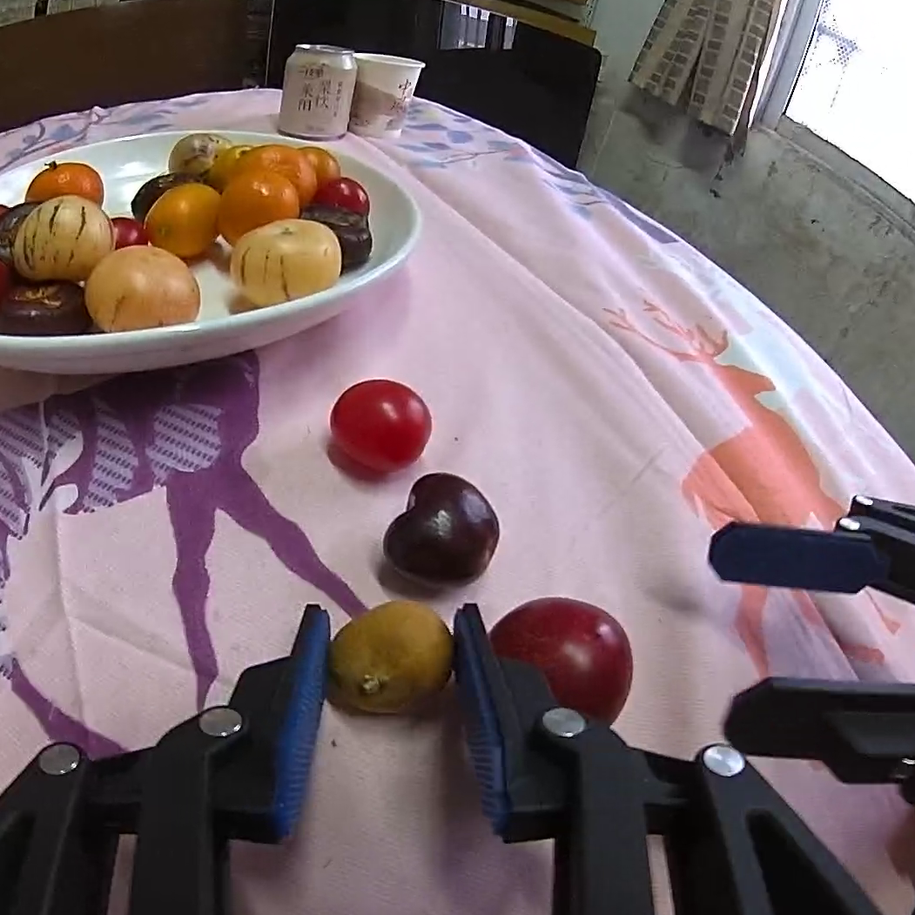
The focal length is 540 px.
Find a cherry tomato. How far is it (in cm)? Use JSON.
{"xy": [380, 422], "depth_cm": 15.9}
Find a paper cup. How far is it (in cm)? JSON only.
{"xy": [385, 88], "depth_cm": 39.5}
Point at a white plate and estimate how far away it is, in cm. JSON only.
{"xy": [128, 163], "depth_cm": 27.0}
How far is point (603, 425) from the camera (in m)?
0.208
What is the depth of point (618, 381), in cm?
22.8
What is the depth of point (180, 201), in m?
0.198
